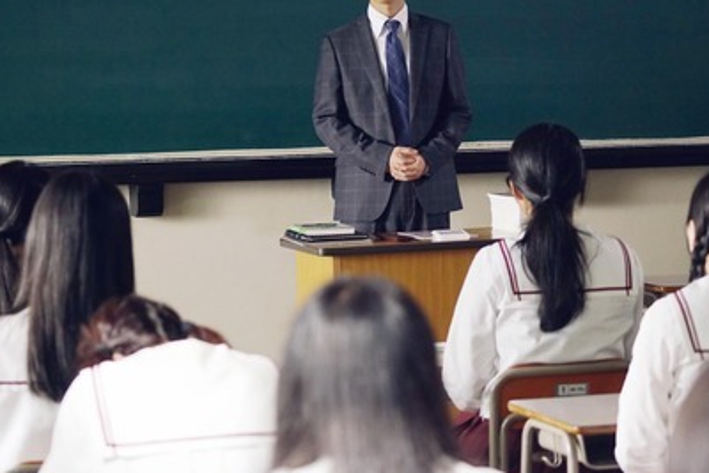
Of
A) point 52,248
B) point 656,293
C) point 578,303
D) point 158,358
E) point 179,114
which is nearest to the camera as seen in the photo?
point 158,358

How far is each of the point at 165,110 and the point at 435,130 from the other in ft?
3.75

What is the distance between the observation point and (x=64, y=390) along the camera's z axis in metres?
2.89

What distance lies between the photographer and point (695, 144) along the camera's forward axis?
21.9ft

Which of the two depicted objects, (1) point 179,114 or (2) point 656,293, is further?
(1) point 179,114

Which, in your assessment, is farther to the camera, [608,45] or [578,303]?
[608,45]

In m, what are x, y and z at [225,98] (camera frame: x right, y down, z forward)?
(-0.48, -0.52, 6.17)

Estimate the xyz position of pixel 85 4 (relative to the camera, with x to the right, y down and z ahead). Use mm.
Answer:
(-973, -842, 5981)

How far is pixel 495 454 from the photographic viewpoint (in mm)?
3688

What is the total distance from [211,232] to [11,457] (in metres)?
3.34

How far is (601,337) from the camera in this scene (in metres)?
3.79

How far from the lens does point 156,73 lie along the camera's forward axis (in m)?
6.09

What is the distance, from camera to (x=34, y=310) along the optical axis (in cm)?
282

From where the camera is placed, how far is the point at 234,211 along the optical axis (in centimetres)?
627

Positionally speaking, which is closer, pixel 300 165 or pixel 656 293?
pixel 656 293

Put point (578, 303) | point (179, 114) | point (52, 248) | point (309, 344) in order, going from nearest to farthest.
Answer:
point (309, 344) < point (52, 248) < point (578, 303) < point (179, 114)

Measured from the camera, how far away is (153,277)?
20.5 feet

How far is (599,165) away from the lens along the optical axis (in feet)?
21.5

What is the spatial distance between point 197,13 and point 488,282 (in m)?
2.65

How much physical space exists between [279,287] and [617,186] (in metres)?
1.45

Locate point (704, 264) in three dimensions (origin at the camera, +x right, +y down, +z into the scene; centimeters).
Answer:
(68, 6, 318)

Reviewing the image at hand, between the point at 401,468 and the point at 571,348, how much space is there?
7.58 ft

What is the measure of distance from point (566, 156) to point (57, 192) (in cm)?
145
